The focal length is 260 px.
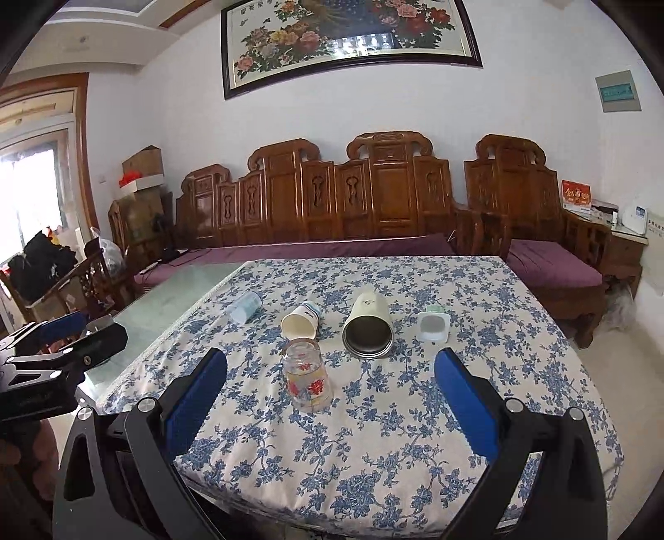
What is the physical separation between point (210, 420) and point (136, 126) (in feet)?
9.62

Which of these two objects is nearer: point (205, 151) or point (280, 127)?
point (280, 127)

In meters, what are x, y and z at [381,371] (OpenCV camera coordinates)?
(0.088, 0.158, 0.416)

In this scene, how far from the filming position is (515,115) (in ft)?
3.46

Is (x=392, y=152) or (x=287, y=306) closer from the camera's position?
(x=287, y=306)

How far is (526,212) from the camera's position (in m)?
1.19

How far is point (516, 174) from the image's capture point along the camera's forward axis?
117.0 centimetres

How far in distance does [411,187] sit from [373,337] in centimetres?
120.7

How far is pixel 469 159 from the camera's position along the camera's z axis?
1.29 meters

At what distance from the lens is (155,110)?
5.264 ft

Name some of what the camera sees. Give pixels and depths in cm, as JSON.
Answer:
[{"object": "blue floral tablecloth", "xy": [394, 457], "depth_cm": 26.5}, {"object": "pale blue cup", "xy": [243, 307], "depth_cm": 59.7}, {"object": "small light green cup", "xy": [432, 325], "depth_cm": 45.6}, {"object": "white paper cup", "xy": [300, 320], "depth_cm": 50.1}]

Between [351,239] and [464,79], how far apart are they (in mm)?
1327

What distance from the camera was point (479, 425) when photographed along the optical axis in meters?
0.07

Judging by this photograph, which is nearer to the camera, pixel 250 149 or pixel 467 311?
pixel 467 311

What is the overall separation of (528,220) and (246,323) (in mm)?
1621

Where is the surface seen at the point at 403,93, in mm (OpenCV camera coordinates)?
(453, -1155, 1225)

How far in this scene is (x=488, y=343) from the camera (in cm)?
42.4

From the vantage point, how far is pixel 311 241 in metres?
1.60
